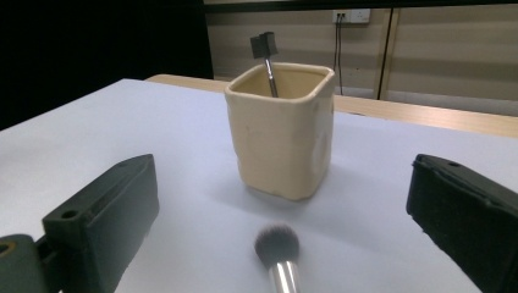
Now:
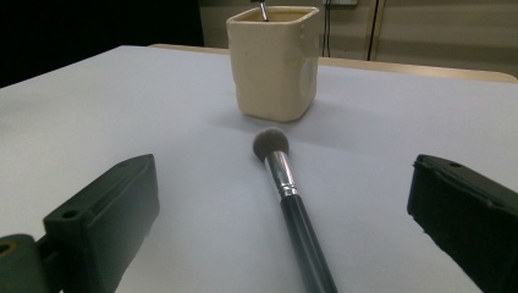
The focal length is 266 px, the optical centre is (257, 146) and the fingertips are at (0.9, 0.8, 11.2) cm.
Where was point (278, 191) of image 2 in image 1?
out of view
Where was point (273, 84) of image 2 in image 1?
[280, 163]
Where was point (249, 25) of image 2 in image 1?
[252, 99]
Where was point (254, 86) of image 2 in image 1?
[258, 162]
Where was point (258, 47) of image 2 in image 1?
[262, 123]
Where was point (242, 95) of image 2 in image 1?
[244, 169]
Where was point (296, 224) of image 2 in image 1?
out of view
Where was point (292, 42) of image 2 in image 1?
[303, 121]
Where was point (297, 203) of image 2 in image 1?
out of view
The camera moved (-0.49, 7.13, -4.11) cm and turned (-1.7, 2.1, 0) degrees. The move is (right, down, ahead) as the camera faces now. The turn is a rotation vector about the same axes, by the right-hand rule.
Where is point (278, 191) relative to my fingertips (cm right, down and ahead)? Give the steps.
Match in image 1: out of view, so can't triangulate
Depth ≈ 20.5 cm
Right of the camera = (x − centre x) × depth / focal length = (278 − 257) × 20.5 / 266 = 1.6 cm
Down from the camera = (y − centre y) × depth / focal length = (191 − 146) × 20.5 / 266 = 3.5 cm
From the fingertips = (right, down, depth) − fingertips = (1.6, 3.5, 20.5) − (0.9, 0.8, 11.2) = (0.7, 2.7, 9.3) cm
Between the fingers? no
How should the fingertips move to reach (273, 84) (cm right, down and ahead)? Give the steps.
Match in image 1: (280, 163)
Lens distortion: small
Corrected for the turn = (280, 163) rotated by (1.7, -2.1, 0) degrees = (270, 155)
Shift in y = 155 − 84 = 71 px
Pixels from centre = 155 − 146 = 9 px
Depth = (focal length × move down − pixels from centre × move ahead) / shift = (266 × 7.13 − 9 × (-4.11)) / 71 = (1896.58 − (-36.99)) / 71 = 1933.57 / 71 = 27.2 cm
Right of the camera = (x − centre x) × depth / focal length = (273 − 257) × 27.2 / 266 = 1.6 cm
Down from the camera = (y − centre y) × depth / focal length = (84 − 146) × 27.2 / 266 = -6.3 cm
From the fingertips = (right, down, depth) − fingertips = (1.6, -6.3, 27.2) − (0.9, 0.8, 11.2) = (0.7, -7.1, 16.0) cm
Between the fingers? no
